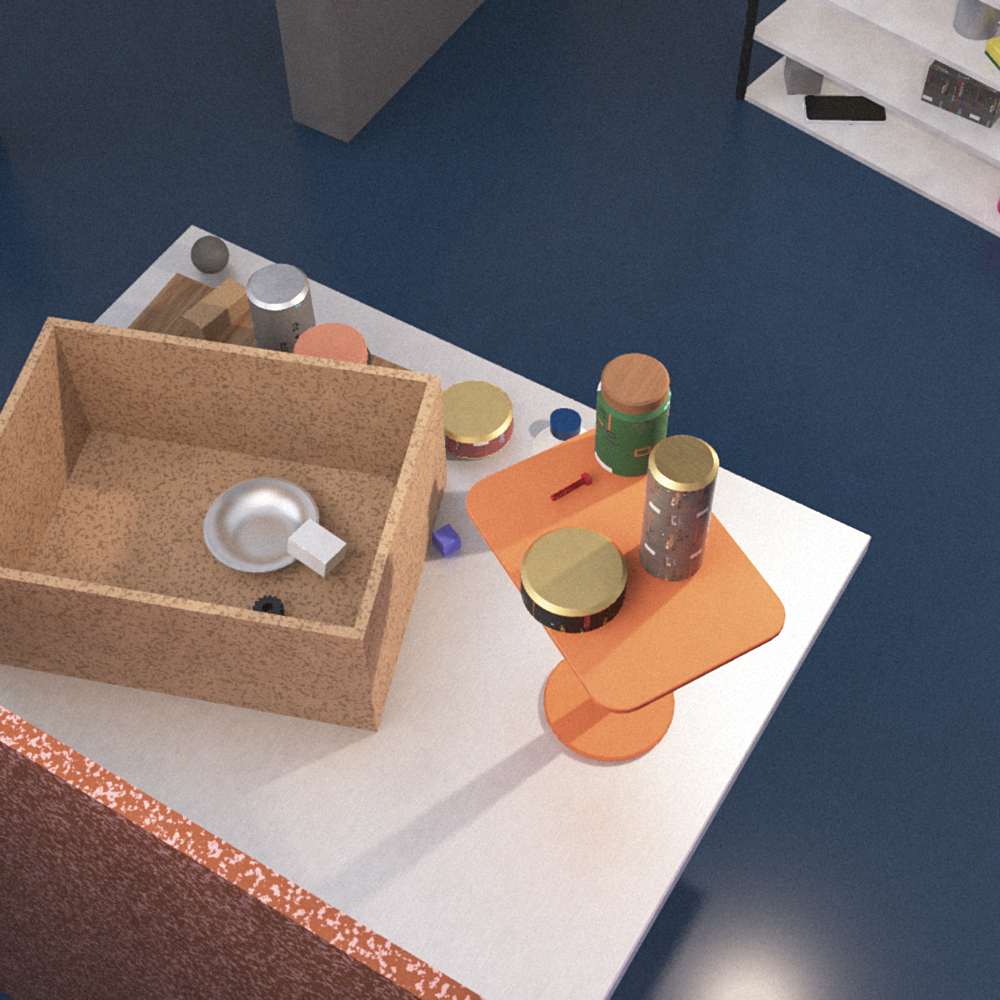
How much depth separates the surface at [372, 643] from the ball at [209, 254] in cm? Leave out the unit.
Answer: 41
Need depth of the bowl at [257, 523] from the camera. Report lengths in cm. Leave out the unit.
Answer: 165
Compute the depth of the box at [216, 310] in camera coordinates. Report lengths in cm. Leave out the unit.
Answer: 180
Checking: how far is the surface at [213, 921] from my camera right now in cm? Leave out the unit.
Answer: 112
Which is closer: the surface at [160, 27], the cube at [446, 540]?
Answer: cube at [446, 540]
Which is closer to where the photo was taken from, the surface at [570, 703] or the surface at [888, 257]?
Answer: surface at [570, 703]
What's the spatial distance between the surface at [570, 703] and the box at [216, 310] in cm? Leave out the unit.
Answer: 62
